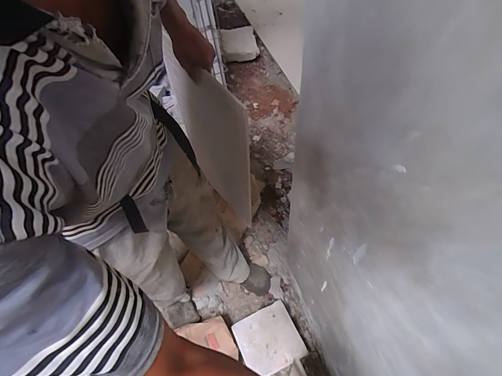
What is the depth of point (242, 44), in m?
1.710
